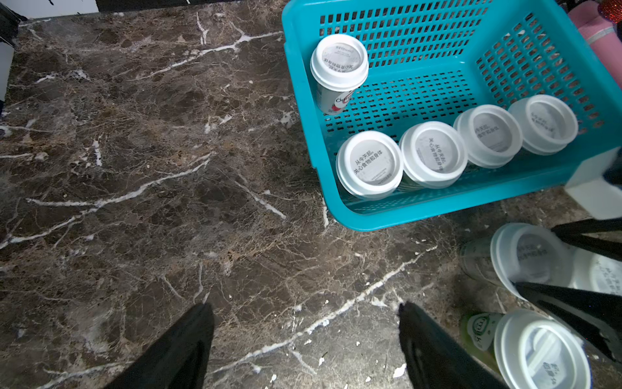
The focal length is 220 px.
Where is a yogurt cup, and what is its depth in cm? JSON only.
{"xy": [340, 64], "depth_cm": 27.3}
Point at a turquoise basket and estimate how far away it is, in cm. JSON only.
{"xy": [458, 54], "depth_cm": 36.5}
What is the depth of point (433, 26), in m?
0.319
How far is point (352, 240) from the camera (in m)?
0.284
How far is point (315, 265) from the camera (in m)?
0.272
